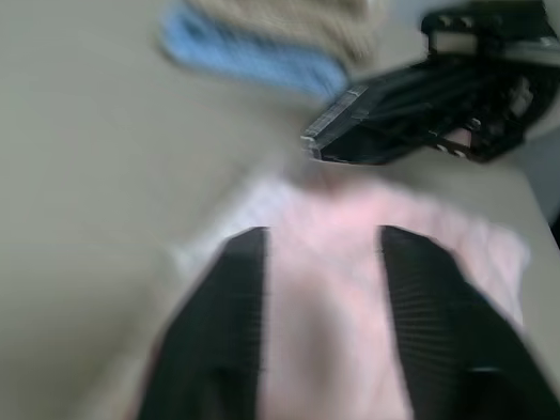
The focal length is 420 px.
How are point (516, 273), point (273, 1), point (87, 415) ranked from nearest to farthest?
point (87, 415)
point (516, 273)
point (273, 1)

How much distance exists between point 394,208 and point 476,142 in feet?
0.160

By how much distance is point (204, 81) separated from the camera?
33.4 cm

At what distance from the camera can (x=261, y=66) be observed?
0.344m

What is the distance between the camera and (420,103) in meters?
0.149

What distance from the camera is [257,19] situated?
318 millimetres

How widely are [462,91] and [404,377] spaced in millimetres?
114

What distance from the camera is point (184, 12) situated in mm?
327

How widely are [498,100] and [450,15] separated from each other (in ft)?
0.129

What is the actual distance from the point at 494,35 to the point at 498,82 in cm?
1.9

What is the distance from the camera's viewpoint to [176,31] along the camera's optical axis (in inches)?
13.19

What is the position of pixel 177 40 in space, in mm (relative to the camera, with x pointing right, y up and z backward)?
(-82, 137, -338)

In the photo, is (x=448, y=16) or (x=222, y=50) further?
(x=222, y=50)

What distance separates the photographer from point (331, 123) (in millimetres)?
143

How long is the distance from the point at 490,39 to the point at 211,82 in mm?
226

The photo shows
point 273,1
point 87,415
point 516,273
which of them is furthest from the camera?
point 273,1

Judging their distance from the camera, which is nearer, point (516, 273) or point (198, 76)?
point (516, 273)

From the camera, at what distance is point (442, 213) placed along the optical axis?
215 mm

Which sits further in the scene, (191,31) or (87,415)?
(191,31)

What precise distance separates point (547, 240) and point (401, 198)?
9.0cm

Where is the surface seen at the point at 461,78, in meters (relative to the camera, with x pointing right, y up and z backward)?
(0.069, 0.050, -0.159)

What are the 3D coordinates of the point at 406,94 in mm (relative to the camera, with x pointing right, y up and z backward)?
(45, 41, -148)

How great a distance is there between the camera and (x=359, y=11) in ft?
1.052
